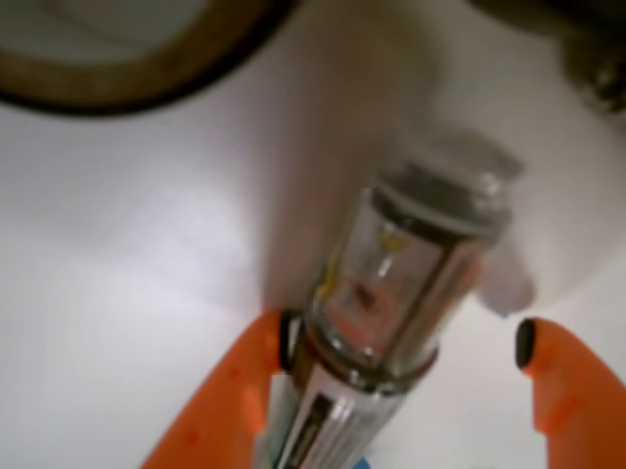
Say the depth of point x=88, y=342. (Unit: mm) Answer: About 87mm.
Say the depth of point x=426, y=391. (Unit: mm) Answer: About 92mm.
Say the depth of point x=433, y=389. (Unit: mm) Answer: About 92mm.
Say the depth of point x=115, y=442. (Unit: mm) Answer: About 105mm.
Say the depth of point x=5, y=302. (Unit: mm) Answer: About 81mm.
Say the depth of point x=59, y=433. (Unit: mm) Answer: About 103mm.
